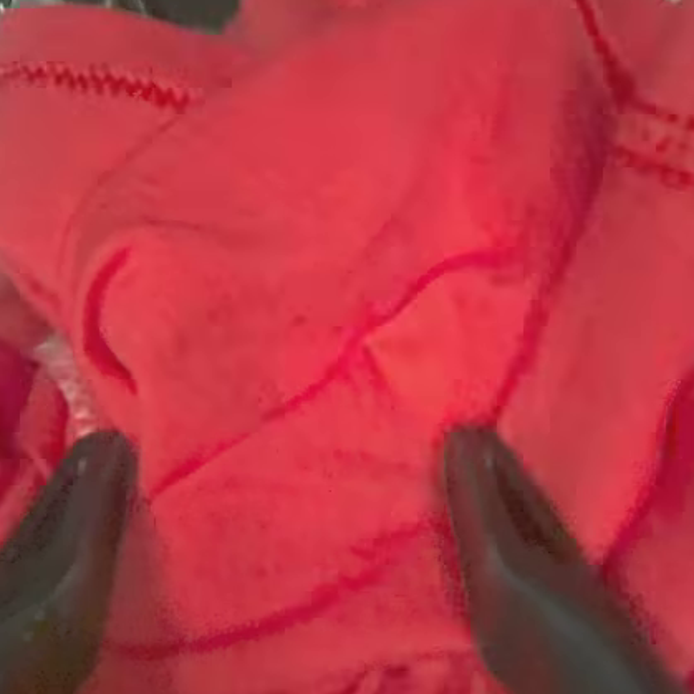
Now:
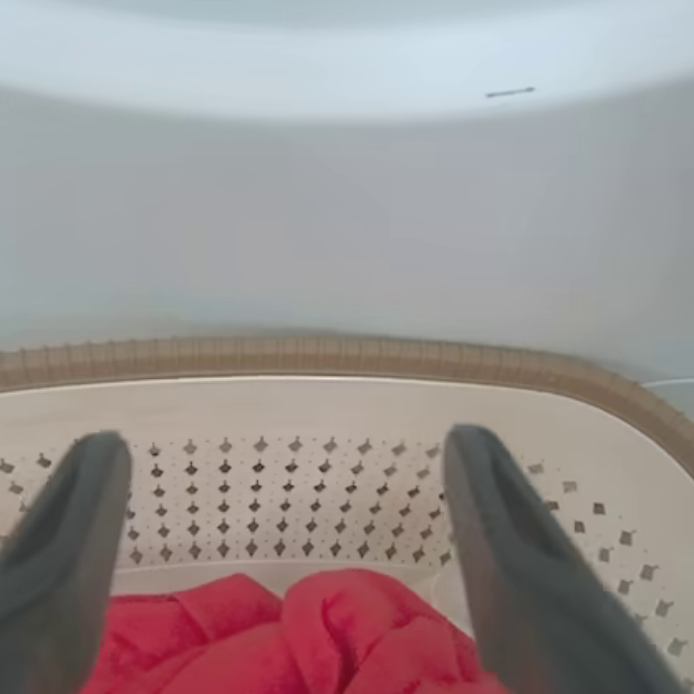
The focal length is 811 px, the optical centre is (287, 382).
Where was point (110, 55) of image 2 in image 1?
out of view
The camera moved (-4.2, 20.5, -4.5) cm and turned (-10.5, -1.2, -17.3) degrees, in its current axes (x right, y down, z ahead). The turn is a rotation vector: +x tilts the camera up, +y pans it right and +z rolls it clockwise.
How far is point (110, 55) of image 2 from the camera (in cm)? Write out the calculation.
Same point in image 1: out of view, so can't triangulate
Depth: about 19.5 cm
